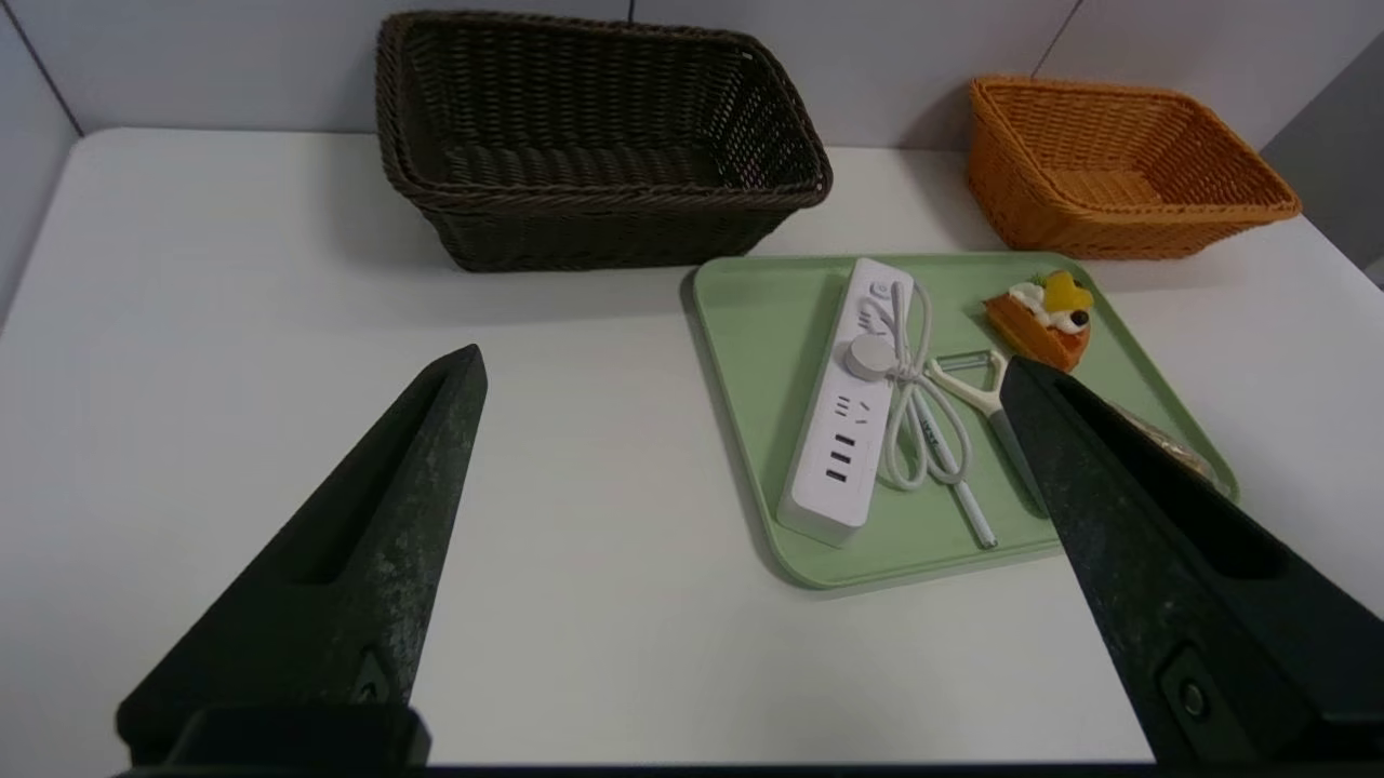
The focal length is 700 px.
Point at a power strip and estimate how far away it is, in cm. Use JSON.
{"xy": [824, 504], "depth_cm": 40.9}
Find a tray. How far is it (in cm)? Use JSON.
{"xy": [766, 295], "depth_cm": 54.6}
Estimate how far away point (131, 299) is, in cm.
43.9
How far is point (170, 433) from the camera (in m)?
0.392
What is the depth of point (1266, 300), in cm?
68.4
